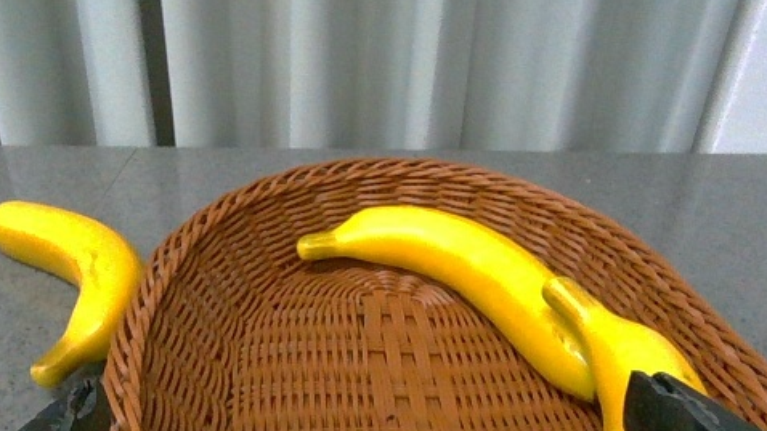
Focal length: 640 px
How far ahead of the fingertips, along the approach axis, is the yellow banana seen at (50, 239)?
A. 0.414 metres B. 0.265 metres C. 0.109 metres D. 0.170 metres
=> B.
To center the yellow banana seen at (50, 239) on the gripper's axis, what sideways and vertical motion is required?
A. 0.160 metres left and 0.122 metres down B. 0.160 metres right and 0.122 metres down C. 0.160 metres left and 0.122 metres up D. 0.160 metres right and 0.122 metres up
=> A.
